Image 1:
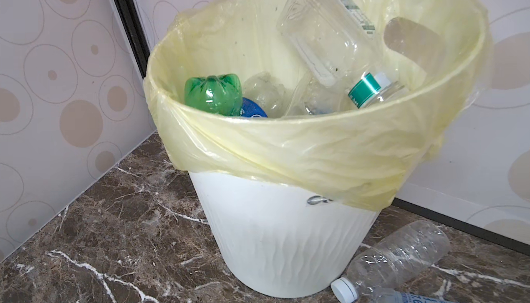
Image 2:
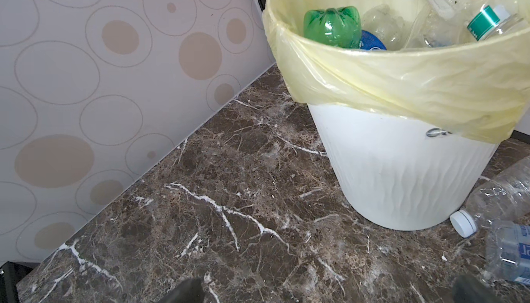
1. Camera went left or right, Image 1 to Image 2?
left
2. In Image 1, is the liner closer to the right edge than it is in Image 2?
no
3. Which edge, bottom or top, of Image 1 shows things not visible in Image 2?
top
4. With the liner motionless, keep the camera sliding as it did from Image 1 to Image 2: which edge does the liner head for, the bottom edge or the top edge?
the top edge
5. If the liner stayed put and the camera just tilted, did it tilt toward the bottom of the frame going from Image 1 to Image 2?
yes
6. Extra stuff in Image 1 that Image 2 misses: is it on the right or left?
right
